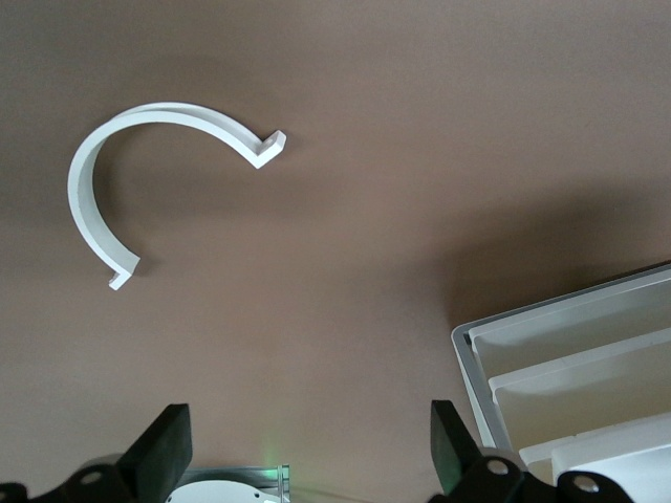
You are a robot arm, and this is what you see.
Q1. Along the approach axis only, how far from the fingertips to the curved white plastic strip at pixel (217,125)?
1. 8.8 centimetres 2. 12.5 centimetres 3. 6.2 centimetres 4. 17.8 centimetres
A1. 2. 12.5 centimetres

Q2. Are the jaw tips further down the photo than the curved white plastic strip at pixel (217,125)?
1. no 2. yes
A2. 2. yes

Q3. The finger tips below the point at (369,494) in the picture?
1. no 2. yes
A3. 1. no

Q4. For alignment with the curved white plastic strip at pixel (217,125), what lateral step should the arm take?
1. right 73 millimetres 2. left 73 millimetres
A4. 2. left 73 millimetres

